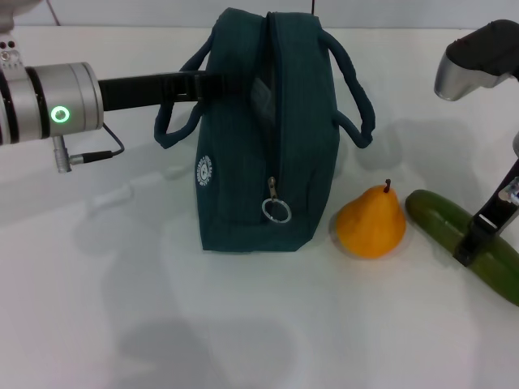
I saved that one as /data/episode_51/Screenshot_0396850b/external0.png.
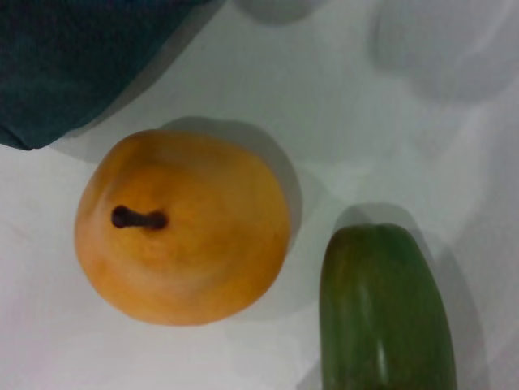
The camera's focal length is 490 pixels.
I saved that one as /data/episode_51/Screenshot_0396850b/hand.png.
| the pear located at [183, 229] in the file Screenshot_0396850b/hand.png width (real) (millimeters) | 78 |
